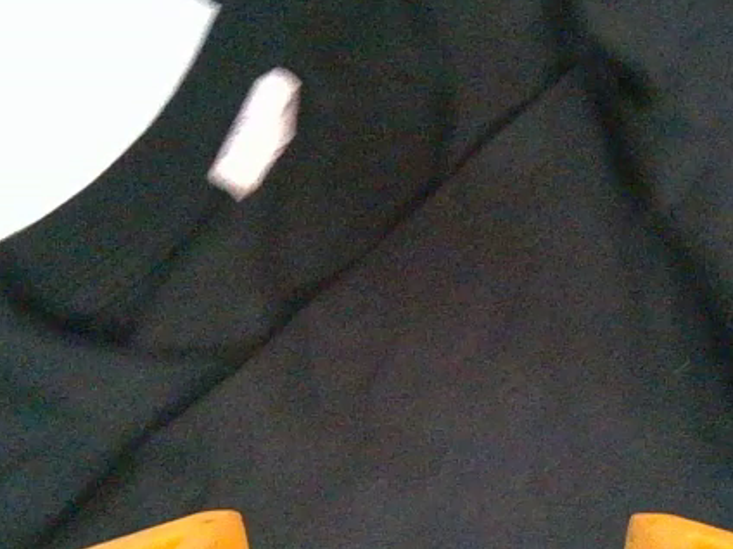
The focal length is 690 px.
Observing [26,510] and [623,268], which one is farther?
[623,268]

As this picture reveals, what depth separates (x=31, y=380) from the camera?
0.185 meters

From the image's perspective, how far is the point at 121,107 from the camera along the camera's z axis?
0.200 m

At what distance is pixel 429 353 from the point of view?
0.658 feet

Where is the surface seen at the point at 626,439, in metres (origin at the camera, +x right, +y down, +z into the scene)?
(0.081, 0.051, 0.205)

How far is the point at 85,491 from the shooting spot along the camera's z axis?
0.184 meters

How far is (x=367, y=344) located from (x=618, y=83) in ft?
0.387

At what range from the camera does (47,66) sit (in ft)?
0.653

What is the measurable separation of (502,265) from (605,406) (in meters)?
0.055

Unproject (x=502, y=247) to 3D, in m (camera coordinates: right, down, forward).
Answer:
(0.042, -0.008, 0.206)

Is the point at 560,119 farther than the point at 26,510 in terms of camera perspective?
Yes

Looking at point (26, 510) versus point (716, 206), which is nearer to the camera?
point (26, 510)

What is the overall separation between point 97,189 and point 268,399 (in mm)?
75

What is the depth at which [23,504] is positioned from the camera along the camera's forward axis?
0.182m

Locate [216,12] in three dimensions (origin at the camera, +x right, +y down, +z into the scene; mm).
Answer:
(-43, -76, 205)

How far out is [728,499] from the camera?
0.205 meters

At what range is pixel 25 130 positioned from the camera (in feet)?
0.644

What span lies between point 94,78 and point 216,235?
56mm

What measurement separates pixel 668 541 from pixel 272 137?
0.157m

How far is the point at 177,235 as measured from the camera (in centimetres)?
19.5

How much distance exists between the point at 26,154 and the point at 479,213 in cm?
12.8
